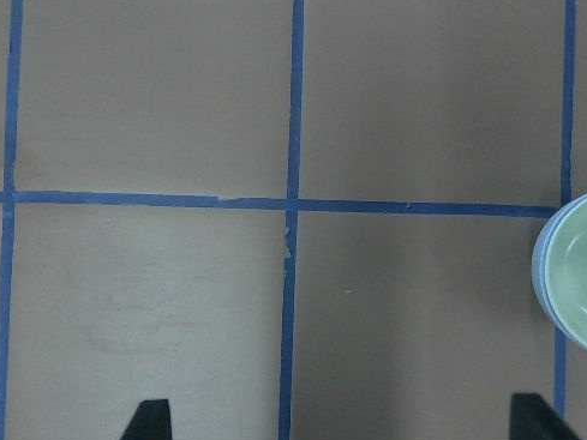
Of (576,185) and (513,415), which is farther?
(576,185)

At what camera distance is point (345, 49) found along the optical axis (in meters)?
0.485

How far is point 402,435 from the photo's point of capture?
48.8 centimetres

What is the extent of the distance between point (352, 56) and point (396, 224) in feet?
0.499

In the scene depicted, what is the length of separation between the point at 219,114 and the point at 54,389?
273 millimetres

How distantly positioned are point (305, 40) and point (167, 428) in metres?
0.403

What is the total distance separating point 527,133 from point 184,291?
1.088ft

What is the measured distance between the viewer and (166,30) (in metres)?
0.479

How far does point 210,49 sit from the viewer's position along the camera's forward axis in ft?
1.576

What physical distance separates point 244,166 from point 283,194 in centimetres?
4.2

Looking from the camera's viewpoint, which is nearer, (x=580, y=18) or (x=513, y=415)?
(x=513, y=415)

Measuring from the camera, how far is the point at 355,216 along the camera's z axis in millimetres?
485

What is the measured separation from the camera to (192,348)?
0.480m

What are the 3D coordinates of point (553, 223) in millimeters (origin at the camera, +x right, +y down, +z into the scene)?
(206, 3, 441)

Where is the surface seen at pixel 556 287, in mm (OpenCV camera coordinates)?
(226, 58, 479)

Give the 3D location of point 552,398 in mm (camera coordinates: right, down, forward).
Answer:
(229, 158, 494)

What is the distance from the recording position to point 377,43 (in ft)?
1.594

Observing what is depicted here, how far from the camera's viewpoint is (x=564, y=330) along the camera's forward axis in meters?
0.434

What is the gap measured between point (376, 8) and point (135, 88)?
0.221 m

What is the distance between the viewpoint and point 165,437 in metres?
0.141
